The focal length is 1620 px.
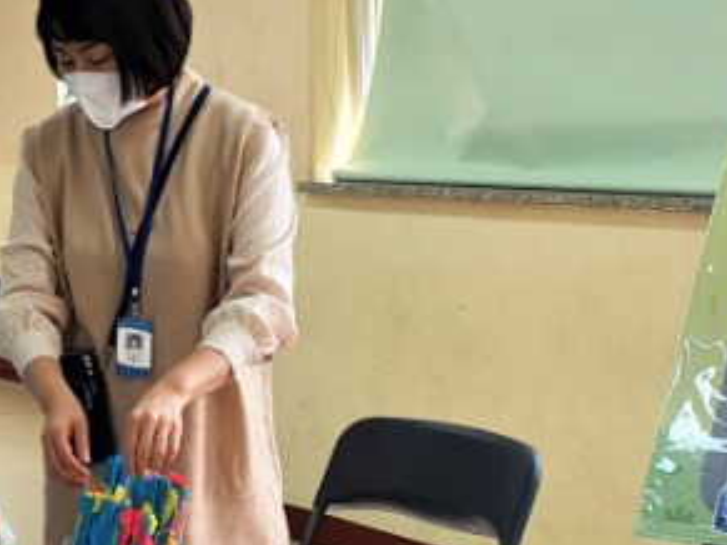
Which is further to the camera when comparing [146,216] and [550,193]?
[550,193]

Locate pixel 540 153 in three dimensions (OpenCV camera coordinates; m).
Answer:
(0.45, -0.31, 4.28)

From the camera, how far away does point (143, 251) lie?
7.49 ft

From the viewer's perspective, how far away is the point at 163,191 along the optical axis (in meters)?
2.28

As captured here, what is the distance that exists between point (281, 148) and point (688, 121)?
1.83 m

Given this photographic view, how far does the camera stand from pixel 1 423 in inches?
260

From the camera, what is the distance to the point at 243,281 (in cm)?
223

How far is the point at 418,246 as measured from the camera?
453 centimetres

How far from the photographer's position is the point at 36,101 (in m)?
6.93

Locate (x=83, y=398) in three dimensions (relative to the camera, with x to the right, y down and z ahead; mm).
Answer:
(-400, 181, 2289)

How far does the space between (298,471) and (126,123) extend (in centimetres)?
280

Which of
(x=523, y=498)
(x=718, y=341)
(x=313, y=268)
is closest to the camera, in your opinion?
(x=718, y=341)

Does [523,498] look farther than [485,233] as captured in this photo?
No

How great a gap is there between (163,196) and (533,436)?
2153 mm

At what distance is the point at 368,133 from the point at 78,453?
2.68 metres

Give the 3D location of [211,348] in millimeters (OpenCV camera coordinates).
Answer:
(-203, 101, 2145)

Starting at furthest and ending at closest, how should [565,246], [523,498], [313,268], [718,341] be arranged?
[313,268] → [565,246] → [523,498] → [718,341]

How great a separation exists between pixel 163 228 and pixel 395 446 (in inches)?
30.4

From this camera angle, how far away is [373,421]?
9.61ft

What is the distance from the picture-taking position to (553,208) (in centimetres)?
416

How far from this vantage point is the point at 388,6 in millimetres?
4680

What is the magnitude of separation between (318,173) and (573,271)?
1.04 meters
